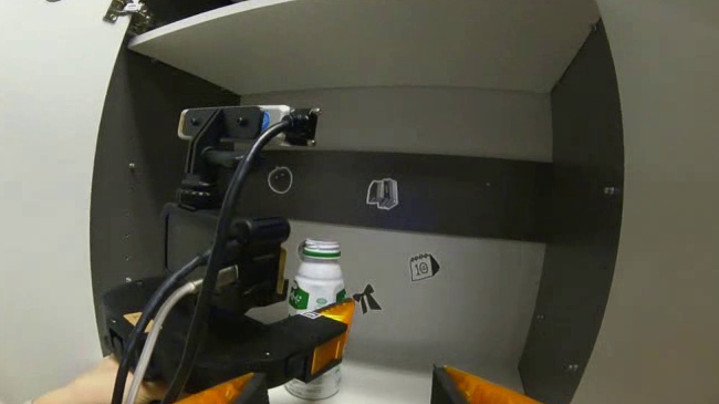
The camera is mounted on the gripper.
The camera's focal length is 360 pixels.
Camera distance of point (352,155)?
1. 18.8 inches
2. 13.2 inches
1
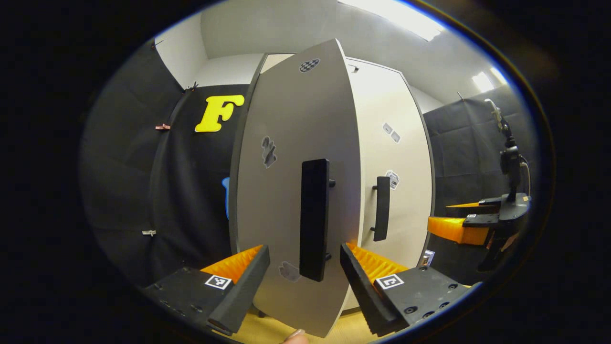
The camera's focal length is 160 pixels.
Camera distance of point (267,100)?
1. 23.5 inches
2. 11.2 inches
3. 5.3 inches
2
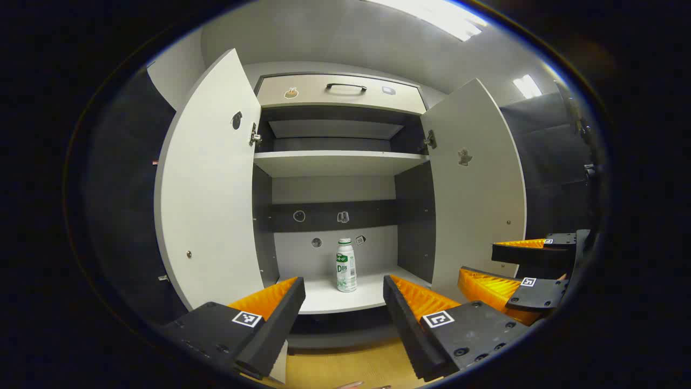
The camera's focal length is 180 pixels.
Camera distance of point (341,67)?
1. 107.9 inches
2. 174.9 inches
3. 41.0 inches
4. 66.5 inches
3
